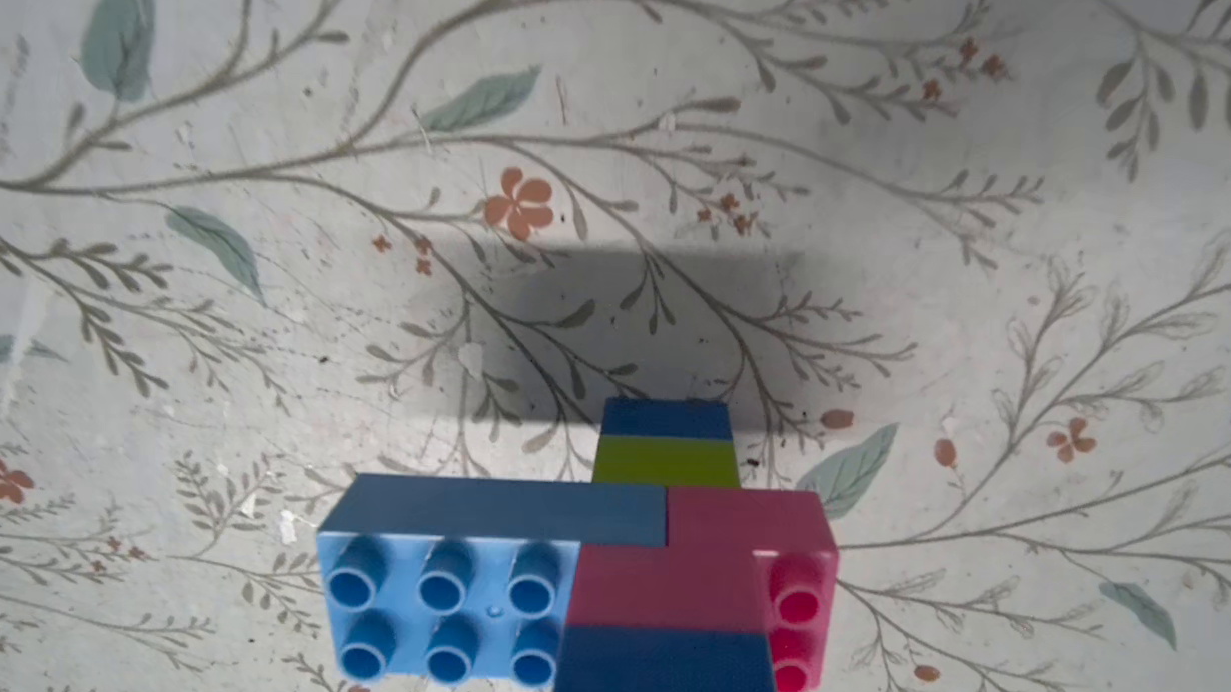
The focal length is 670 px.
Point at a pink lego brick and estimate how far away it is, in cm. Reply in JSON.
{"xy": [637, 585], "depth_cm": 11.0}
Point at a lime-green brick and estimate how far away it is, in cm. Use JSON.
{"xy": [631, 460], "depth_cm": 15.1}
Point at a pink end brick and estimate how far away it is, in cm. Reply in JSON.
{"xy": [757, 522], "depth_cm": 12.7}
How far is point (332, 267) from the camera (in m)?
0.164
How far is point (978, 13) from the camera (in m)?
0.144
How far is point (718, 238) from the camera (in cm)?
16.1
